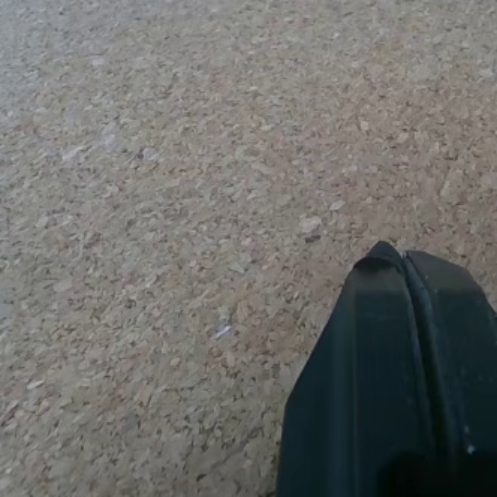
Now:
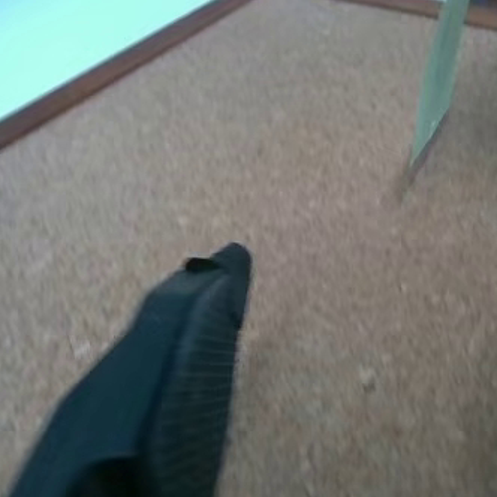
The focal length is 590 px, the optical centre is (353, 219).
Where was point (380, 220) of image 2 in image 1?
[340, 54]
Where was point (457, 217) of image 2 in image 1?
[434, 48]
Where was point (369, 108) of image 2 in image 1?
out of view
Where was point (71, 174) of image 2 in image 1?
out of view
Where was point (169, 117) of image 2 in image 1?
out of view
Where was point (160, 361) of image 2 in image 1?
on the gripper
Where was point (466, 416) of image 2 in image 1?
hidden
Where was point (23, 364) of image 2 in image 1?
out of view
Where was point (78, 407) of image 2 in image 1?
on the gripper
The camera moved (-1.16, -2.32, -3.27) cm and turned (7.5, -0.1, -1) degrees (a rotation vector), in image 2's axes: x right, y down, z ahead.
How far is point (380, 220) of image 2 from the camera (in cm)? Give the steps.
Match in image 1: (340, 54)
Lens distortion: small
With the camera's turn undone = (340, 54) rotated by (-7.5, 0.1, 1) degrees = (344, 135)
Disparity in y = 135 - 220 = -85 px
Pixels from centre = 135 - 219 = -84 px
Depth = (focal length × move down - pixels from centre × move ahead) / disparity = (590 × (-2.32) - (-84) × (-3.27)) / (-85) = (-1368.8 - 274.68) / (-85) = -1643.48 / (-85) = 19.3 cm
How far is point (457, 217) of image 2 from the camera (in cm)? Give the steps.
Match in image 1: (434, 48)
Lens distortion: small
With the camera's turn undone = (434, 48) rotated by (-7.5, 0.1, 1) degrees = (435, 130)
Disparity in y = 130 - 217 = -87 px
Pixels from centre = 130 - 219 = -89 px
Depth = (focal length × move down - pixels from centre × move ahead) / disparity = (590 × (-2.32) - (-89) × (-3.27)) / (-87) = (-1368.8 - 291.03) / (-87) = -1659.83 / (-87) = 19.1 cm
